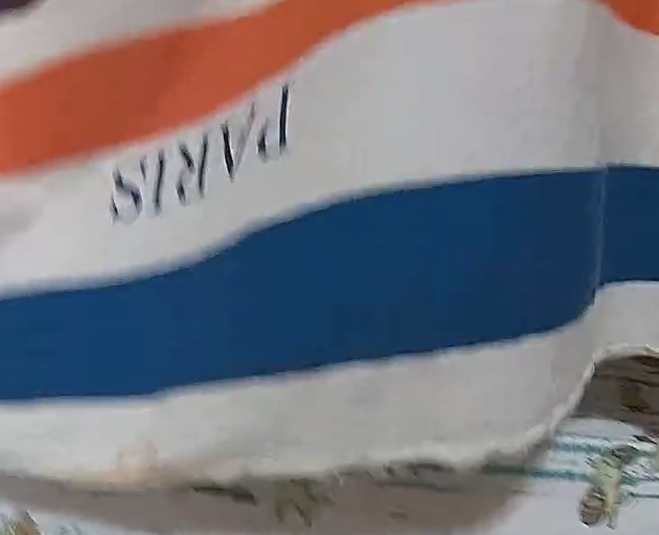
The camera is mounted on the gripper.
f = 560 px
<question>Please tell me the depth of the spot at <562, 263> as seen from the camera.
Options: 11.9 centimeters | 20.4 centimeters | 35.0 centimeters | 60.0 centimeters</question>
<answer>20.4 centimeters</answer>
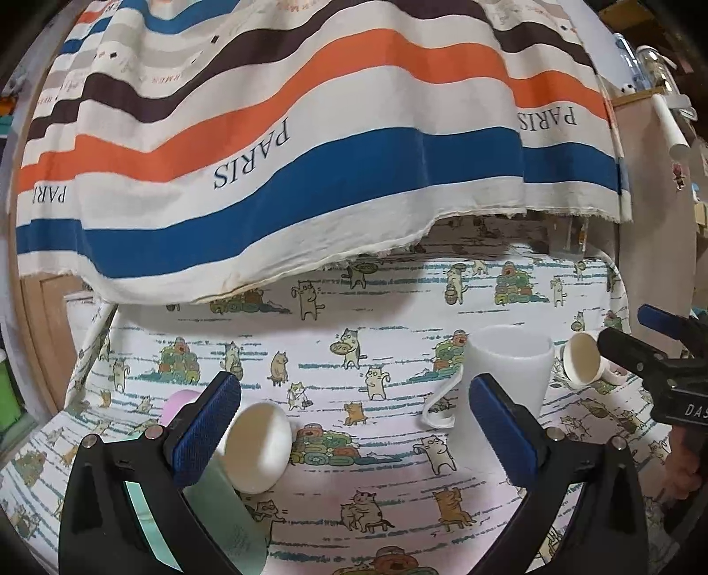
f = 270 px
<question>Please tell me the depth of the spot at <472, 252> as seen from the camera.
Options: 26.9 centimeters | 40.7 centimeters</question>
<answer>40.7 centimeters</answer>
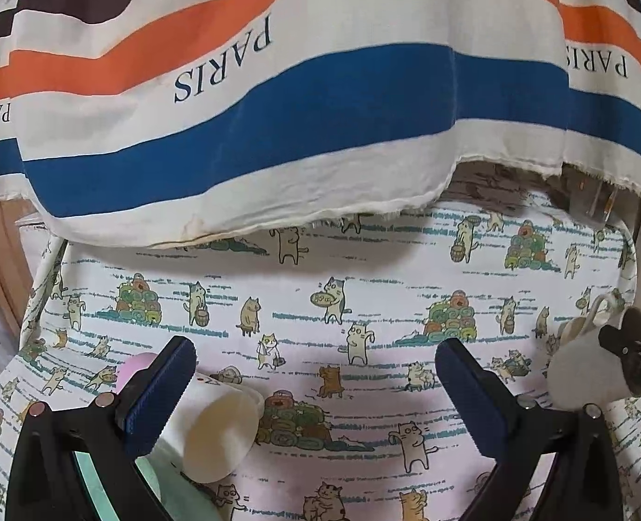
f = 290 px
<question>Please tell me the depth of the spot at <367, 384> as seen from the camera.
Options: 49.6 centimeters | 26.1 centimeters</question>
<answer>26.1 centimeters</answer>
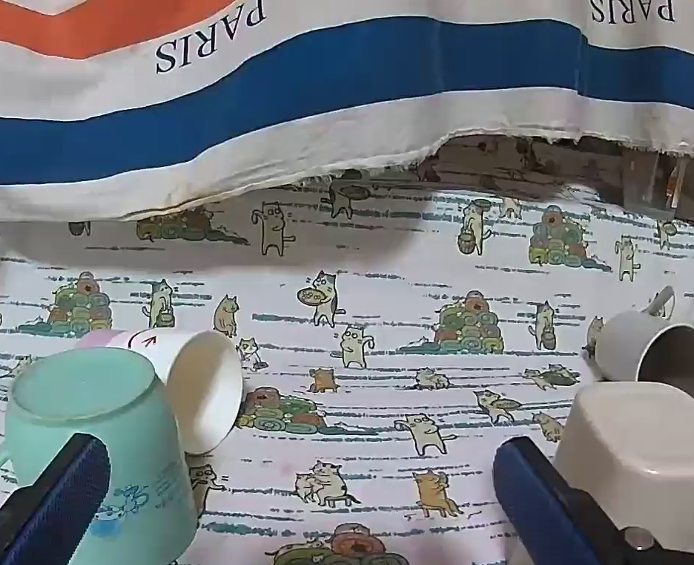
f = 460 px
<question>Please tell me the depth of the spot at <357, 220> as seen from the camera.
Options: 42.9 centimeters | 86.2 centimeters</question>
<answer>42.9 centimeters</answer>
